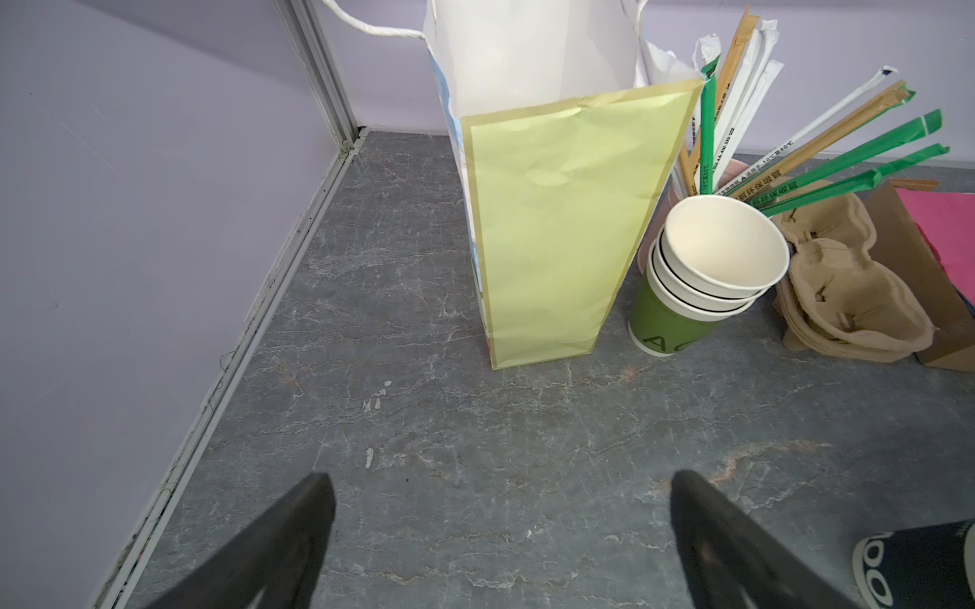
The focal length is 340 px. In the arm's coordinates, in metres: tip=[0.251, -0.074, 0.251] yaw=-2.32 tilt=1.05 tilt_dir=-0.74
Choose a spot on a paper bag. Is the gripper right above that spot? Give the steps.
Paper bag: pixel (554, 237)
Where the gripper would land: (494, 529)
Offset right in the picture ≈ 0.038 m
Offset up in the picture ≈ 0.137 m
Picture right, in the arm's axes = (cos(yaw), sin(yaw)) = (cos(-2.32), sin(-2.32)) = (-0.681, -0.732)
Picture up, in the arm's axes = (-sin(yaw), cos(yaw)) = (0.732, -0.681)
Move = offset right × picture right + offset up × picture up = 0.038 × (-0.681, -0.732) + 0.137 × (0.732, -0.681) = (0.074, -0.121) m
Target = tip + move = (0.251, -0.074) + (0.074, -0.121) = (0.325, -0.195) m
Length of the move = √(0.074² + (-0.121)²) = 0.142 m
Lined up (within 0.02 m)? 0.142 ≥ 0.02, so no
